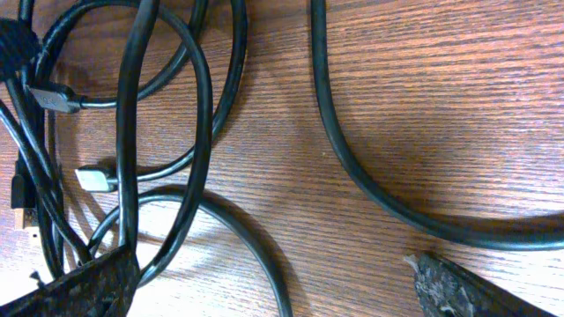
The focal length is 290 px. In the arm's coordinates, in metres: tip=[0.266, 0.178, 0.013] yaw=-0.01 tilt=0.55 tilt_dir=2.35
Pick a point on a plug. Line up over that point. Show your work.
Plug: at (92, 176)
Where the gripper would land: (302, 240)
Gap right in the picture ≈ -0.122 m
Gap up in the picture ≈ 0.021 m
Picture right, in the arm's axes = (cos(yaw), sin(yaw)) = (cos(-0.01), sin(-0.01)) = (1.000, -0.010)
Picture up, in the arm's axes = (-sin(yaw), cos(yaw)) = (0.010, 1.000)
Move = gap right × picture right + gap up × picture up = -0.122 × (1.000, -0.010) + 0.021 × (0.010, 1.000) = (-0.122, 0.022) m
Target = tip + move = (0.266, 0.178) + (-0.122, 0.022) = (0.144, 0.200) m
Distance to move = √((-0.122)² + 0.022²) = 0.124 m
Lined up to begin with (within 0.02 m)? 0.124 ≥ 0.02, so no
